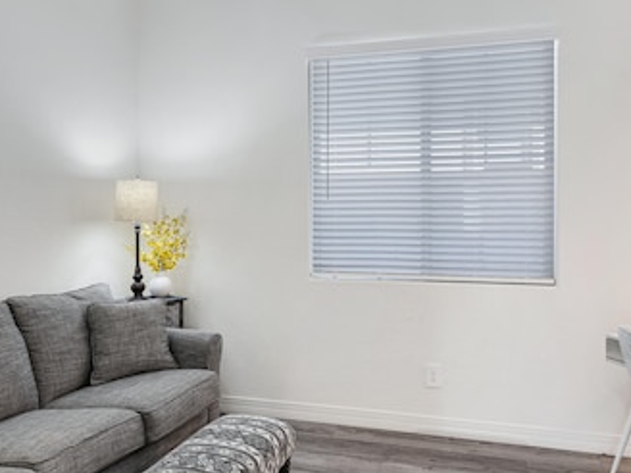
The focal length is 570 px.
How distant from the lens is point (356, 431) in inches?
139

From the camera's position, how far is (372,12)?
3.52 metres

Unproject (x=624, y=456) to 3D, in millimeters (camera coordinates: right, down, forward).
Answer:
(1706, 1212, 3071)

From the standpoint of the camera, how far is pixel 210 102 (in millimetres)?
3864

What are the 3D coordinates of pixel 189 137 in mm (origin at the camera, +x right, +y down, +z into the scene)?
(-856, -682, 3922)

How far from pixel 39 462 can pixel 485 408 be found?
239 cm

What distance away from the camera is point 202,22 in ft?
12.7

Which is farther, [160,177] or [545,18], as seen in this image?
[160,177]

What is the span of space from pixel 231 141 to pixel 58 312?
5.04ft

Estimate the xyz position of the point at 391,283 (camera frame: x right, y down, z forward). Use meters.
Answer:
(0.48, 0.29, 3.54)

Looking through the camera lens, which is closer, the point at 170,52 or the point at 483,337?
the point at 483,337

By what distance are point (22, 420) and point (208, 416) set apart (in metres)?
0.98

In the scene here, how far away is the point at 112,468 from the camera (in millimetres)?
2452

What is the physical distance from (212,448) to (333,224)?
185 cm

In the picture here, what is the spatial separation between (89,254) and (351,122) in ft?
6.08

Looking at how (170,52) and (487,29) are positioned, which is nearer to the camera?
(487,29)

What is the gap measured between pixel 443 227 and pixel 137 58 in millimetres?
2428

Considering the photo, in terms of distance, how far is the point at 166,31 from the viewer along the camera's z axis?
3965 millimetres

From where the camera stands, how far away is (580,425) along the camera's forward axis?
10.5 ft

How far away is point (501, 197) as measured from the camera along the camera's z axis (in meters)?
3.36

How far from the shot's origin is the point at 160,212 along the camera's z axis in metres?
3.98
